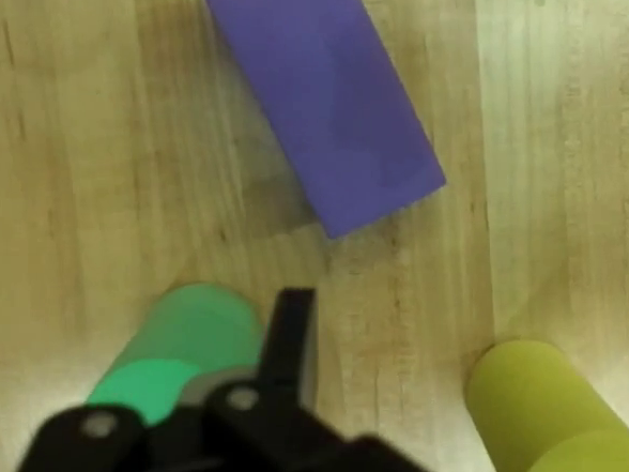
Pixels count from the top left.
Find the difference in distance from the camera, pixel (456, 366) versus the yellow cylinder at (548, 417). Roughly is fine. Write numbers in words.
=> six centimetres
Find the difference in distance from the camera, pixel (453, 72) versus pixel (316, 34). Roughly is fine. Write numbers in words.
=> four centimetres
Find the difference in distance from the camera, pixel (459, 28) versus the green cylinder at (196, 332). Roughly is fine. Write numbers in words.
=> four centimetres
Find the difference in distance from the camera, pixel (89, 178) versus the purple arch block at (324, 87). Roughly is fine. Write numbers in words.
=> five centimetres
What is the depth value of pixel (594, 377)? Roughly is fine. Write numbers in words.
=> twenty-seven centimetres
